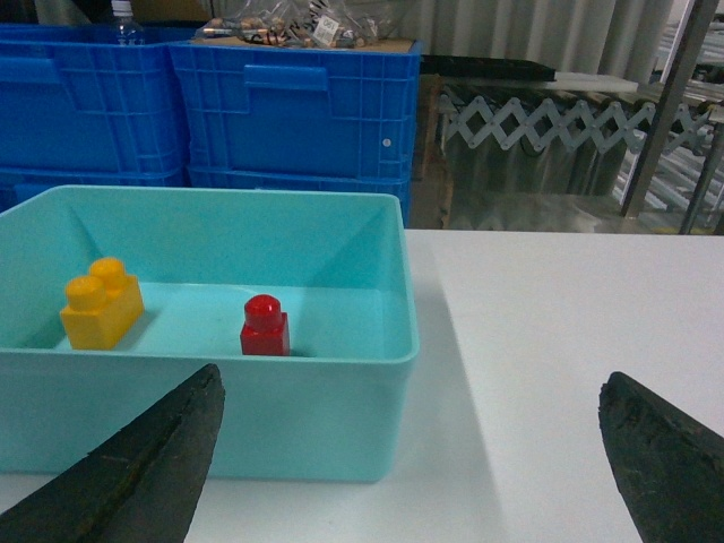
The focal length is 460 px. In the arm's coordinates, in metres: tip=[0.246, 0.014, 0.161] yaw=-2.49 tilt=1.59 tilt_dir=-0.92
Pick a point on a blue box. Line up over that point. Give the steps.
Blue box: at (341, 420)
Where the gripper would land: below the image
Error right in the image ≈ -0.022 m
Error up in the image ≈ 0.090 m
Image right, in the arm's axes = (cos(yaw), sin(yaw)) = (cos(-2.49), sin(-2.49)) = (-0.795, -0.606)
Image up, in the arm's axes = (-sin(yaw), cos(yaw)) = (0.606, -0.795)
Move = error right × image right + error up × image up = -0.022 × (-0.795, -0.606) + 0.090 × (0.606, -0.795) = (0.072, -0.058) m
Target = tip + move = (0.246, 0.014) + (0.072, -0.058) = (0.318, -0.044) m
Distance to move = √(0.072² + (-0.058)²) = 0.092 m
Lined up already (within 0.02 m)? 0.092 ≥ 0.02, so no
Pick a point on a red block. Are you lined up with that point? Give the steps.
Red block: at (266, 326)
Where the gripper would land: below the image
Error right in the image ≈ -0.080 m
Error up in the image ≈ 0.185 m
Image right, in the arm's axes = (cos(yaw), sin(yaw)) = (cos(-2.49), sin(-2.49)) = (-0.795, -0.606)
Image up, in the arm's axes = (-sin(yaw), cos(yaw)) = (0.606, -0.795)
Move = error right × image right + error up × image up = -0.080 × (-0.795, -0.606) + 0.185 × (0.606, -0.795) = (0.176, -0.099) m
Target = tip + move = (0.246, 0.014) + (0.176, -0.099) = (0.422, -0.085) m
Distance to move = √(0.176² + (-0.099)²) = 0.202 m
Lined up (within 0.02 m)? 0.202 ≥ 0.02, so no
